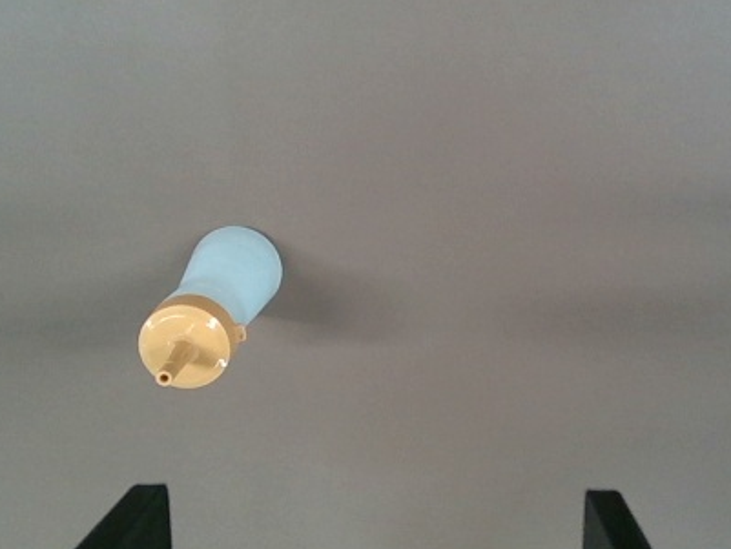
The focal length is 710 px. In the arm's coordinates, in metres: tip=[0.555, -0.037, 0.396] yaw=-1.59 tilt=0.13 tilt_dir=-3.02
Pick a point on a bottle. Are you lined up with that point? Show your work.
Bottle: at (214, 305)
Where the gripper would land: (400, 200)
Offset right in the image ≈ -0.109 m
Offset up in the image ≈ -0.035 m
Image right, in the arm's axes = (cos(yaw), sin(yaw)) = (cos(-1.59), sin(-1.59)) = (-0.019, -1.000)
Image up, in the arm's axes = (-sin(yaw), cos(yaw)) = (1.000, -0.019)
Move = offset right × image right + offset up × image up = -0.109 × (-0.019, -1.000) + (-0.035) × (1.000, -0.019) = (-0.033, 0.110) m
Target = tip + move = (0.555, -0.037) + (-0.033, 0.110) = (0.522, 0.073) m
Distance to move = √((-0.033)² + 0.110²) = 0.115 m
Lined up (within 0.02 m)? 0.115 ≥ 0.02, so no
